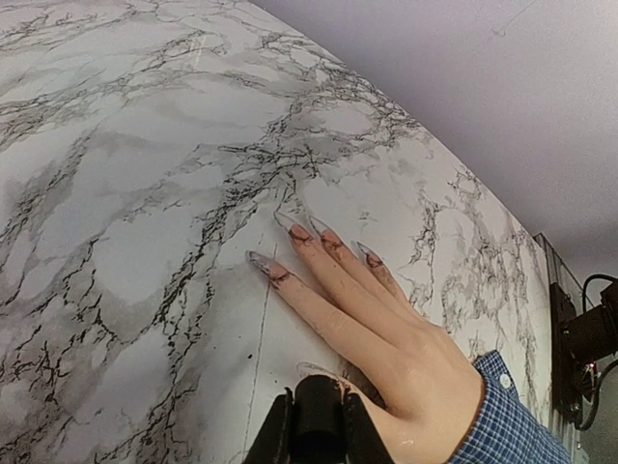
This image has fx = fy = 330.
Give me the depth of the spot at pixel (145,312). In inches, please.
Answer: The spot at pixel (145,312) sits 5.2 in from the camera.
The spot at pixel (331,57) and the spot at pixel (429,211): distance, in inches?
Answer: From the spot at pixel (331,57) to the spot at pixel (429,211) it is 10.7 in.
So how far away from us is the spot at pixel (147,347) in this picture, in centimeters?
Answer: In camera coordinates, the spot at pixel (147,347) has a depth of 12.5 cm.
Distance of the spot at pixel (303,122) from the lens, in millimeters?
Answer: The spot at pixel (303,122) is at a depth of 277 mm.
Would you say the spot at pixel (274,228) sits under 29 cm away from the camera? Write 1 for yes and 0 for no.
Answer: 1
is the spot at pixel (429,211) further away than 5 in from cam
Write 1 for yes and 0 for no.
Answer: 1
